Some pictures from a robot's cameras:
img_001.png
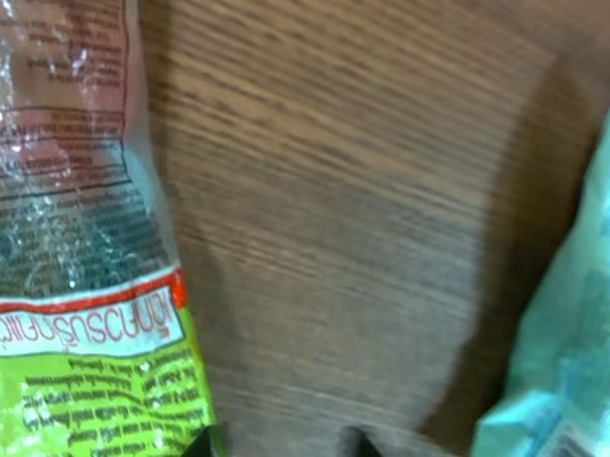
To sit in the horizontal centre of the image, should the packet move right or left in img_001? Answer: Left.
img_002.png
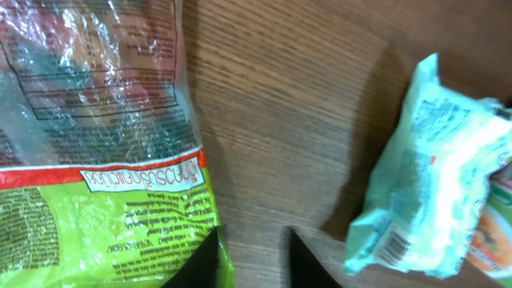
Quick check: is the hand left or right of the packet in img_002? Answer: Left.
